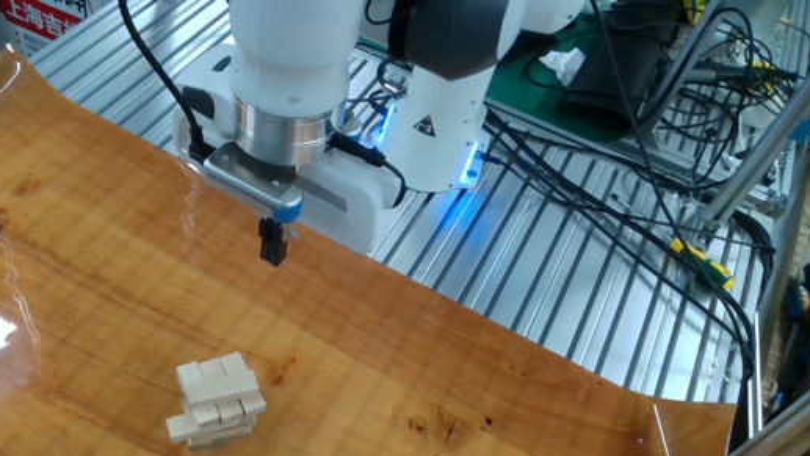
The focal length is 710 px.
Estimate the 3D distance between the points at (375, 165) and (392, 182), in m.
0.019
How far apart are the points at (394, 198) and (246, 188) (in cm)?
13.6
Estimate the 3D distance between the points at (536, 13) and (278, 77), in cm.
52.0
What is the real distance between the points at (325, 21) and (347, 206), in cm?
15.4
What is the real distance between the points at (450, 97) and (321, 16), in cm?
60.5
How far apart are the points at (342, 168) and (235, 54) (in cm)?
11.6
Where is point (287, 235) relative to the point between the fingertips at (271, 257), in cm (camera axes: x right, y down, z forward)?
1.7, -1.9, -4.1
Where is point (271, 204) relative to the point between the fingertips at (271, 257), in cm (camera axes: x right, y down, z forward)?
0.6, -4.2, -8.8
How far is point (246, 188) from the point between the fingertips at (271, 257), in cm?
10.2
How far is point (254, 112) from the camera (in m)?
0.493
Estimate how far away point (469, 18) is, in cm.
45.8
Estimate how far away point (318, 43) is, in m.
0.443
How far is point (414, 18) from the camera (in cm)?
47.6
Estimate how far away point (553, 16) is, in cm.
85.0
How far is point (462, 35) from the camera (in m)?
0.465
